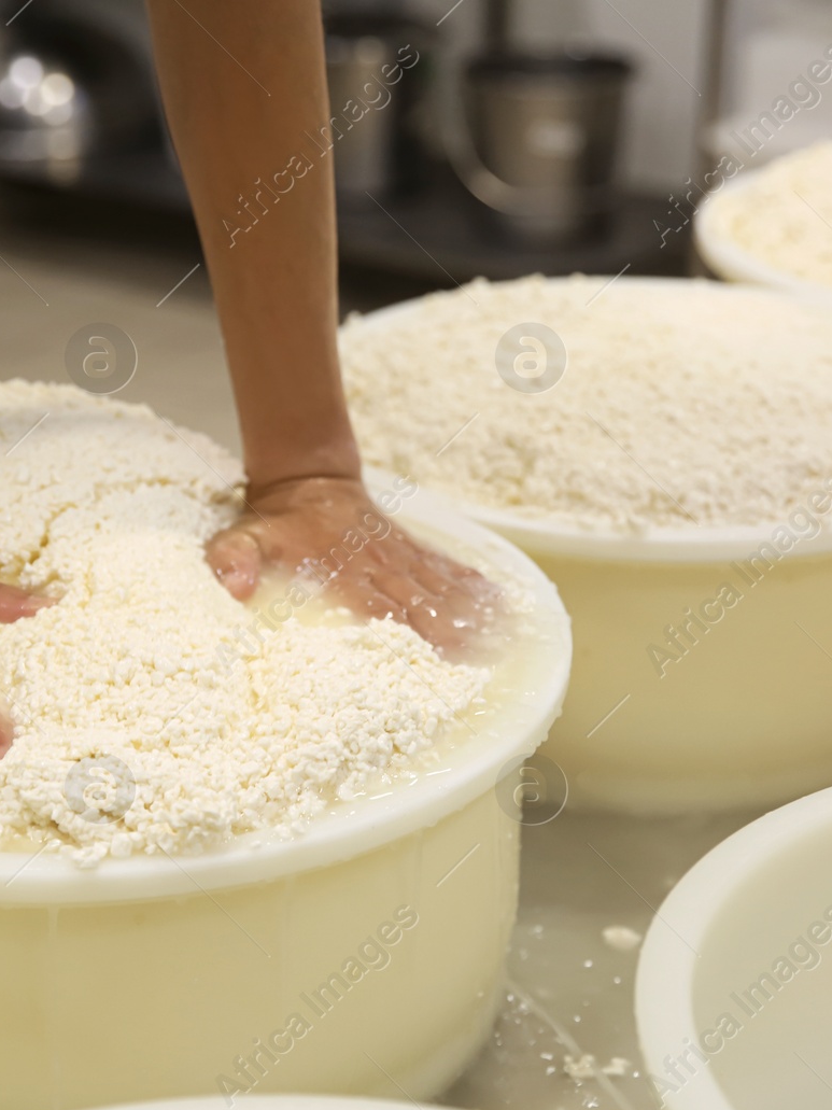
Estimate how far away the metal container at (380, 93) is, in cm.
261.7
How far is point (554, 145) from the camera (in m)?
2.473
